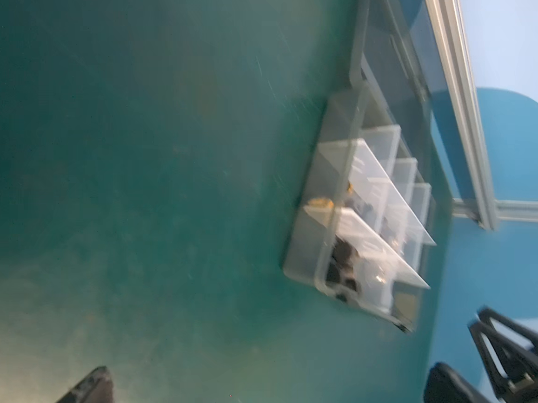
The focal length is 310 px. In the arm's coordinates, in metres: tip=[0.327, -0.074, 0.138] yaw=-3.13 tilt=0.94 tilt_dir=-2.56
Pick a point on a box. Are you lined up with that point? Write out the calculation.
Box: at (306, 249)
Going straight down, the gripper lands at: (107, 275)
Error right in the picture ≈ 0.157 m
Error up in the picture ≈ -0.010 m (measured parallel to the ground, though from here the point appears above the landing spot)
Picture right, in the arm's axes = (cos(yaw), sin(yaw)) = (cos(-3.13), sin(-3.13)) = (-1.000, -0.012)
Picture up, in the arm's axes = (-sin(yaw), cos(yaw)) = (0.012, -1.000)
Move = error right × picture right + error up × picture up = 0.157 × (-1.000, -0.012) + (-0.010) × (0.012, -1.000) = (-0.157, 0.008) m
Goal = tip + move = (0.327, -0.074) + (-0.157, 0.008) = (0.170, -0.066) m
Length of the move = √((-0.157)² + 0.008²) = 0.157 m
Lined up (within 0.02 m)? 0.157 ≥ 0.02, so no
